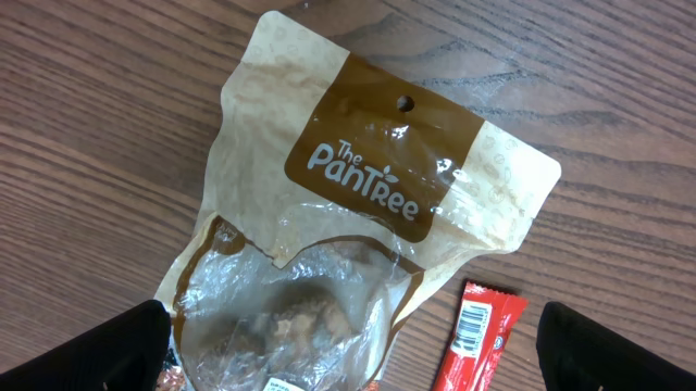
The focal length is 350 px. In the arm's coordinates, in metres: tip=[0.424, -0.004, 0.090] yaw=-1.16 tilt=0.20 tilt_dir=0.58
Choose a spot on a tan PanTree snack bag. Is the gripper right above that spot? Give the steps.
Tan PanTree snack bag: pixel (371, 188)
Going straight down, the gripper lands at: (352, 233)
Error right in the picture ≈ 0.008 m
Error up in the picture ≈ 0.021 m
Picture right, in the arm's axes = (cos(yaw), sin(yaw)) = (cos(-1.16), sin(-1.16)) = (0.399, -0.917)
Picture up, in the arm's axes = (-sin(yaw), cos(yaw)) = (0.917, 0.399)
Move = error right · picture right + error up · picture up = 0.008 · (0.399, -0.917) + 0.021 · (0.917, 0.399) = (0.022, 0.001) m
Target = tip + move = (0.424, -0.004) + (0.022, 0.001) = (0.446, -0.003) m
Length of the move = √(0.022² + 0.001²) = 0.022 m
Lined up (within 0.02 m)? 0.022 ≥ 0.02, so no
